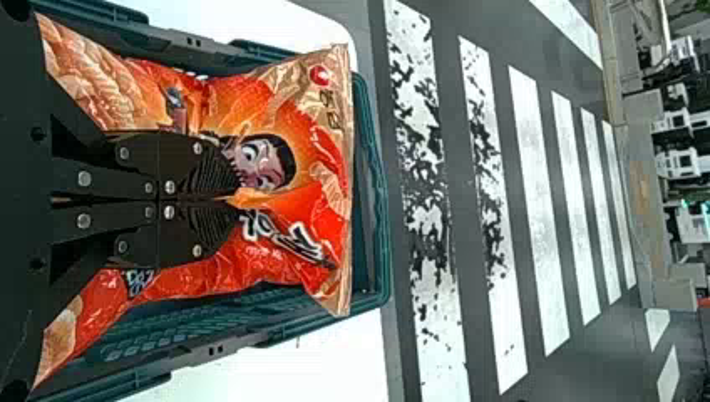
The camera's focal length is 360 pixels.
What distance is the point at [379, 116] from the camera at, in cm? 171.5 cm.
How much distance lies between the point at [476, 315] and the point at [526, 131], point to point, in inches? 65.4 in.
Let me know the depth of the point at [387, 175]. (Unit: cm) 171.3 cm.
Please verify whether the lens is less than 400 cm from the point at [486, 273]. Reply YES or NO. YES.
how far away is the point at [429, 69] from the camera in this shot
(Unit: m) 2.079 m.
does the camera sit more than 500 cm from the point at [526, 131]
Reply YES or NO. NO.
